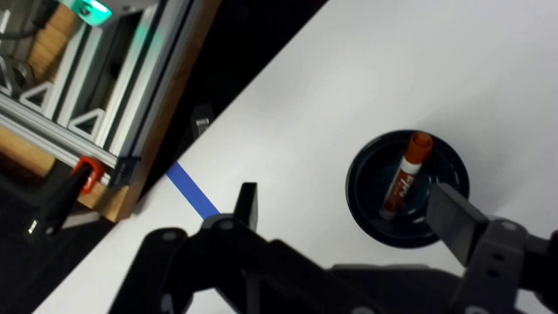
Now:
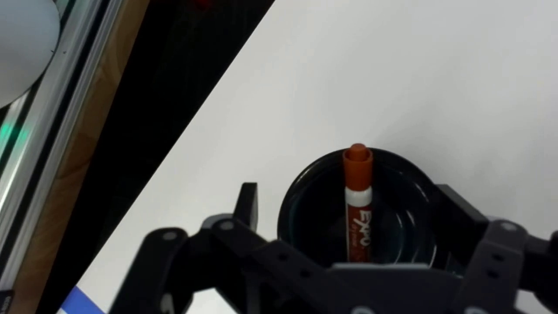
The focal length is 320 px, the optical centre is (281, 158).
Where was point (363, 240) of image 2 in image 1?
[402, 193]
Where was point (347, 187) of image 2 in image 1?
[404, 157]
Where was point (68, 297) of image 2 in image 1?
[171, 167]
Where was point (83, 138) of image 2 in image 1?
[193, 47]
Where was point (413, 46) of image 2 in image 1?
[500, 34]
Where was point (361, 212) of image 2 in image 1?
[408, 176]
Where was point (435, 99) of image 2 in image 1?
[497, 90]
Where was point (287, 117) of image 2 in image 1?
[366, 71]
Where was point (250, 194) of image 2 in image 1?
on the gripper
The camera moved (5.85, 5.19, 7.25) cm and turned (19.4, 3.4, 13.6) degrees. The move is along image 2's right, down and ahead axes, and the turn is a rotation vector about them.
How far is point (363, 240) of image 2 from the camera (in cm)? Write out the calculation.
Match in image 1: (402, 193)
Lens distortion: small
With the camera's turn undone = (402, 193) rotated by (-19.4, -3.4, -13.6) degrees = (408, 278)
Shift in x = 408 - 363 = 45 px
Pixels from centre = 408 - 281 = 127 px
Depth = (focal length * move right - pixels from centre * move ahead) / shift = (320 * 5.85 - 127 * 7.25) / 45 = (1872 - 920.75) / 45 = 951.25 / 45 = 21.1 cm
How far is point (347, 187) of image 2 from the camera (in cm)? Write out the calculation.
Match in image 1: (404, 157)
Lens distortion: small
With the camera's turn undone = (404, 157) rotated by (-19.4, -3.4, -13.6) degrees = (397, 239)
Shift in y = 239 - 187 = 52 px
Pixels from centre = 239 - 158 = 81 px
Depth = (focal length * move down - pixels from centre * move ahead) / shift = (320 * 5.19 - 81 * 7.25) / 52 = (1660.8 - 587.25) / 52 = 1073.55 / 52 = 20.6 cm
